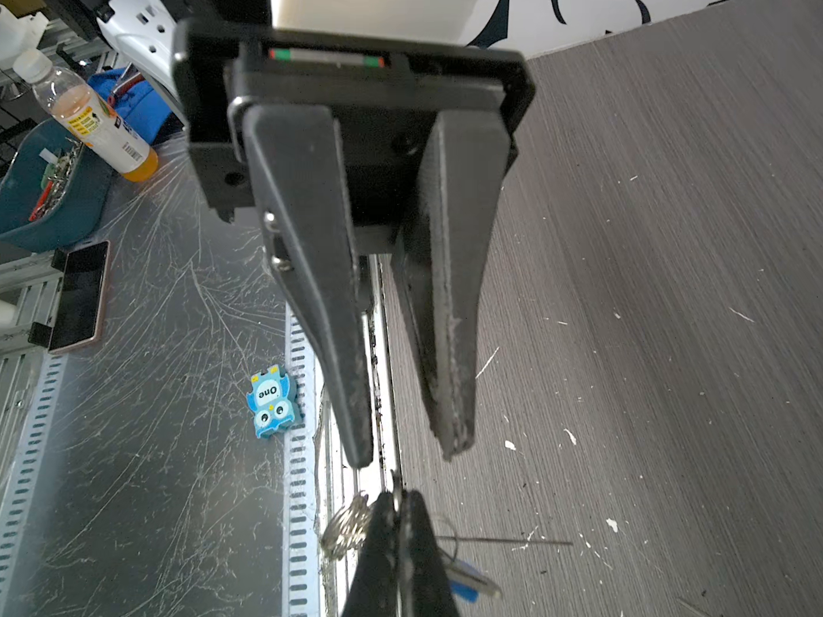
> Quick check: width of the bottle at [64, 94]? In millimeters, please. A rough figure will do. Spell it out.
sixty-one millimetres
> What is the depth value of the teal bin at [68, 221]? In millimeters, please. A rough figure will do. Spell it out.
five hundred ninety-four millimetres
